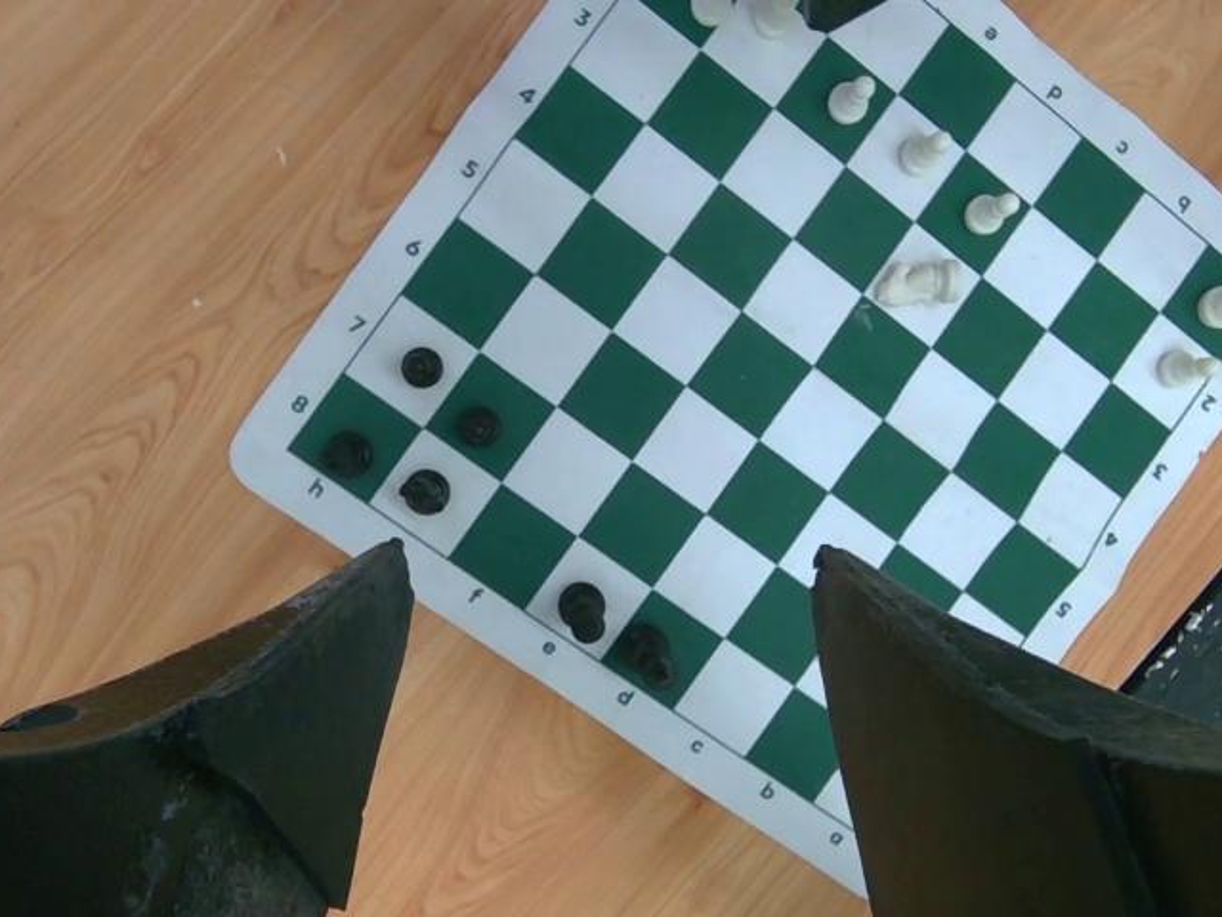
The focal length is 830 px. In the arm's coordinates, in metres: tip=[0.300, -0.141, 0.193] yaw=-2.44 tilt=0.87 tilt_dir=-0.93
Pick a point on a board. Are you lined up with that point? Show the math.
Board: at (640, 239)
Going straight down, the gripper lands at: (577, 500)
Error right in the picture ~ 0.023 m
Error up in the picture ~ 0.103 m
Picture right, in the arm's axes = (cos(yaw), sin(yaw)) = (cos(-2.44), sin(-2.44)) = (-0.764, -0.645)
Picture up, in the arm's axes = (-sin(yaw), cos(yaw)) = (0.645, -0.764)
Move = error right * picture right + error up * picture up = 0.023 * (-0.764, -0.645) + 0.103 * (0.645, -0.764) = (0.049, -0.094) m
New position = tip + move = (0.300, -0.141) + (0.049, -0.094) = (0.349, -0.235) m
Distance to move = sqrt(0.049**2 + (-0.094)**2) = 0.106 m
Lined up (within 0.02 m)? 0.106 >= 0.02, so no
